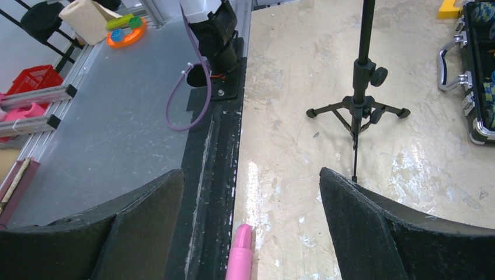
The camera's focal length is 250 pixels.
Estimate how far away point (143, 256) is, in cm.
9.6
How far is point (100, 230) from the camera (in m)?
0.07
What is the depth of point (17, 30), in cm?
214.9
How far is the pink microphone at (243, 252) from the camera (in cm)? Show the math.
Physical size ≈ 3.2 cm
Edge pixels: (230, 251), (252, 253)
Apparent size = √((252 - 230)² + (253 - 251)²) = 22 px
Depth = focal length × physical size / apparent size = 250 × 3.2 / 22 = 36.4 cm
